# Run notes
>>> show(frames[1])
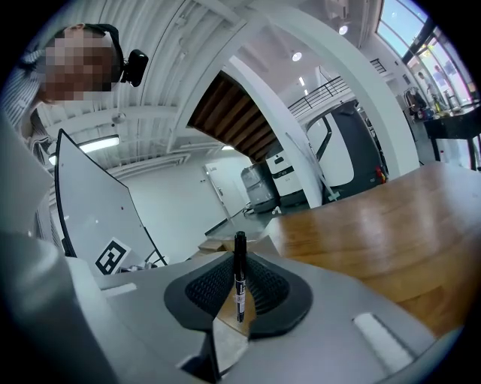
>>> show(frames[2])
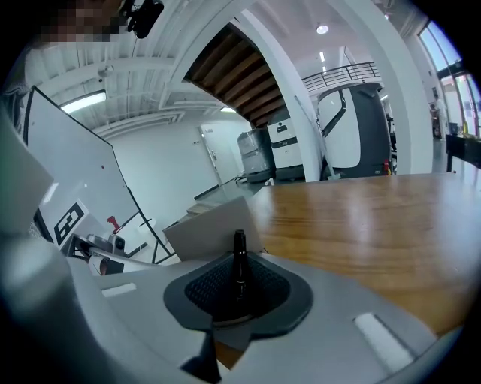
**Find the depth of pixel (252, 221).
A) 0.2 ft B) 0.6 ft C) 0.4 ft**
C

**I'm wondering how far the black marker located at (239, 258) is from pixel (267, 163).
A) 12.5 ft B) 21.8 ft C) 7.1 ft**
C

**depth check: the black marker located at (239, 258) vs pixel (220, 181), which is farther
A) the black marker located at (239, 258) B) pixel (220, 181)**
B

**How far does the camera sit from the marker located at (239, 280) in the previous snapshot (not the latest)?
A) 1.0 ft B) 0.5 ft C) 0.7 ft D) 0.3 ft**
D

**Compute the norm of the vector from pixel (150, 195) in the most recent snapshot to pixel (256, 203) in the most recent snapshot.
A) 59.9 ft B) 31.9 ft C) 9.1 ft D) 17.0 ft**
C

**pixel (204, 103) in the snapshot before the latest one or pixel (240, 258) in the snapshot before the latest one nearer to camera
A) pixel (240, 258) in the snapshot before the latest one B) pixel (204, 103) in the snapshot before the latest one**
A

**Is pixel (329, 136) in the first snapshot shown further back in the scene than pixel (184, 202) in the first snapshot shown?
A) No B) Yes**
A

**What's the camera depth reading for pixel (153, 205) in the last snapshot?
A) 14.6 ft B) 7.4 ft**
B

